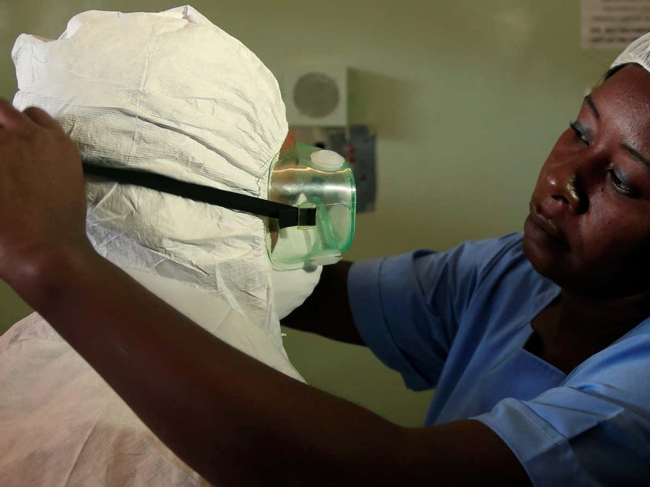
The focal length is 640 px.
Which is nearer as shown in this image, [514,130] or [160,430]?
[160,430]

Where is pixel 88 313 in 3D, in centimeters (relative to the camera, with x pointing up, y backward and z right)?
(-5, -46, -17)

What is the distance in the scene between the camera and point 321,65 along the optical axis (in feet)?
4.61

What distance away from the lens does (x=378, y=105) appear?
1.45 m

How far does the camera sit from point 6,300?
4.45ft

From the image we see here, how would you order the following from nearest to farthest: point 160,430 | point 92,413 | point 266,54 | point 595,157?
point 160,430
point 92,413
point 595,157
point 266,54

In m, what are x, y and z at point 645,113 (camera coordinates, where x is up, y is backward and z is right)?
(0.15, -0.71, 0.36)

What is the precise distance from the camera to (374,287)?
1.02m

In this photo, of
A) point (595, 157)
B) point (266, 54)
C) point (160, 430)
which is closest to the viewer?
point (160, 430)

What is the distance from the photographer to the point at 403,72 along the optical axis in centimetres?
144

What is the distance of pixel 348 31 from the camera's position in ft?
4.63

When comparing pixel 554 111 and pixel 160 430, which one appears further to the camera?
pixel 554 111

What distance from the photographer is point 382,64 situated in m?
1.43

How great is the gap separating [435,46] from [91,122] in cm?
103

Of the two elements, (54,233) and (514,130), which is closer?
(54,233)

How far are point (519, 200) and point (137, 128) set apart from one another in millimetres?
1145

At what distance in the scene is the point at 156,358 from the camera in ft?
1.51

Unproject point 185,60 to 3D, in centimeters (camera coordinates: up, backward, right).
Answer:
(17, -61, -13)

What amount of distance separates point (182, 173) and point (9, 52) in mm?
944

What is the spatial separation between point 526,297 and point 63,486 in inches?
26.3

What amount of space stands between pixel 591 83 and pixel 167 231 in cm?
122

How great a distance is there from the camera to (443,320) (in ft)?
3.35

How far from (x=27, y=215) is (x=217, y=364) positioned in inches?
6.8
